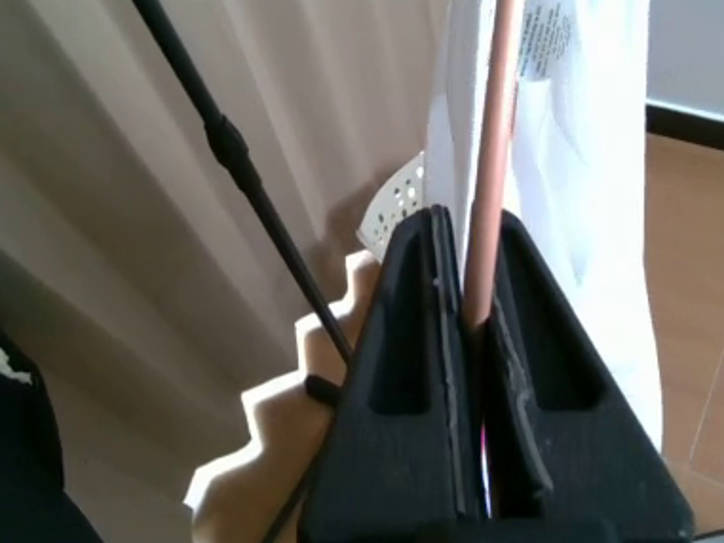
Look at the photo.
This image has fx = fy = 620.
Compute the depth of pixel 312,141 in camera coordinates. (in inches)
The depth is 43.1 inches.

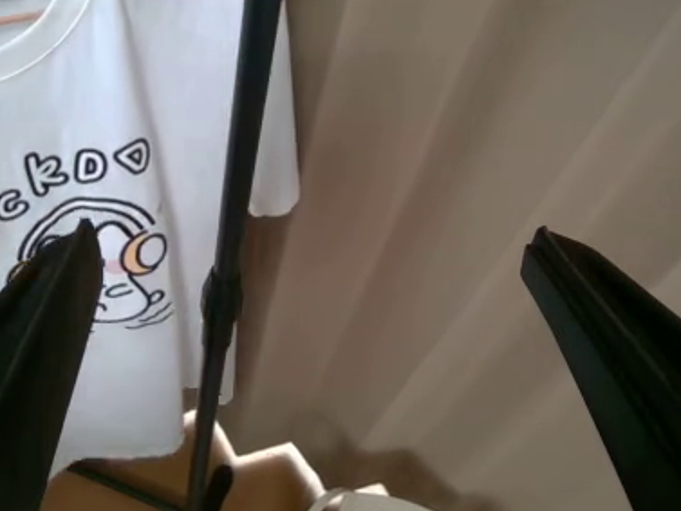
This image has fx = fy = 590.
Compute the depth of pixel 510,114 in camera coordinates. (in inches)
The depth is 22.8 inches.

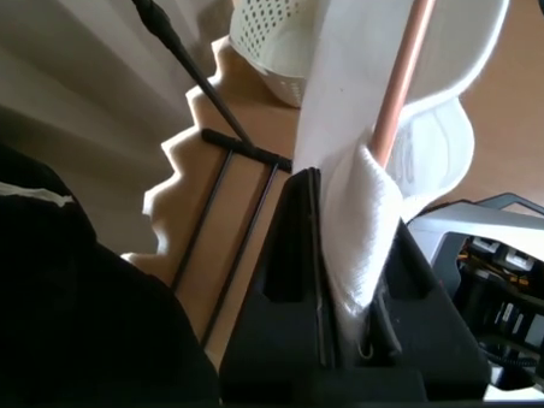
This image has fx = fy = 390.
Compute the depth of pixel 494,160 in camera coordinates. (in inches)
The depth is 45.6 inches.

